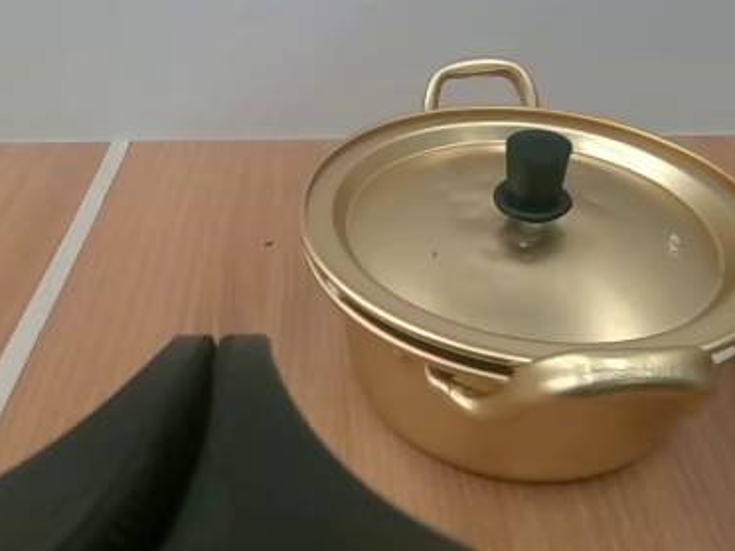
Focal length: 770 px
<question>Figure out whether pixel (534, 74) or pixel (540, 368) is nearer the camera.
A. pixel (534, 74) B. pixel (540, 368)</question>
<answer>B</answer>
<question>camera to pixel (26, 12) distance pls
A. 9 in B. 17 in C. 3 in D. 5 in</question>
<answer>B</answer>
<question>Camera-to-pixel (196, 91) range?
A. 18 in B. 13 in</question>
<answer>A</answer>
<question>Please report the distance between the lens and pixel (336, 226).
A. 7 in B. 11 in</question>
<answer>B</answer>
<question>How much distance lies between pixel (196, 91) and pixel (534, 74), point to point?
A. 12 in B. 17 in C. 6 in D. 8 in</question>
<answer>D</answer>
